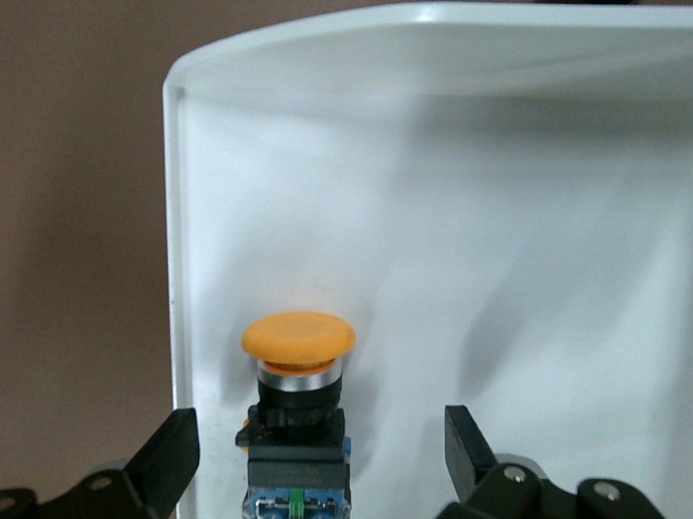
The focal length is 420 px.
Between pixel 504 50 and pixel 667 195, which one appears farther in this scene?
pixel 667 195

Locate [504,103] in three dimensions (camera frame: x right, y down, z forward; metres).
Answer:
(0.066, -0.067, 0.178)

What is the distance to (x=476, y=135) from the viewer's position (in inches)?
7.08

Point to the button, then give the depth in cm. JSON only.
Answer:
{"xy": [298, 407], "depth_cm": 16.4}

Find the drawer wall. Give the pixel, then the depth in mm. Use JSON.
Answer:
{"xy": [434, 162], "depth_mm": 182}

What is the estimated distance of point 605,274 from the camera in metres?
0.191

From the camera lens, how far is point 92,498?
97mm

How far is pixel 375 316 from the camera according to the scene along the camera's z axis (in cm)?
19.2

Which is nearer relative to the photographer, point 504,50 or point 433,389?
point 504,50

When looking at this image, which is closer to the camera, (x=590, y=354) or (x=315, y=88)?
(x=315, y=88)

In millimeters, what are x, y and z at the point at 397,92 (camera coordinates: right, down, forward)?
(20, -70, 173)

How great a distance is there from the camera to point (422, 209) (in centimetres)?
18.5

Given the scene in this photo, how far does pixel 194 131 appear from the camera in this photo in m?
0.176

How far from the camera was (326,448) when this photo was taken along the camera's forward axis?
16.1 cm

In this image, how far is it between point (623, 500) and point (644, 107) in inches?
6.38

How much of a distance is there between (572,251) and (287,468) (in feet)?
0.505

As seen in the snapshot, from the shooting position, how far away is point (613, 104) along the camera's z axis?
177 millimetres

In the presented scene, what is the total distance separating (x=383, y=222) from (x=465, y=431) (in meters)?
0.093
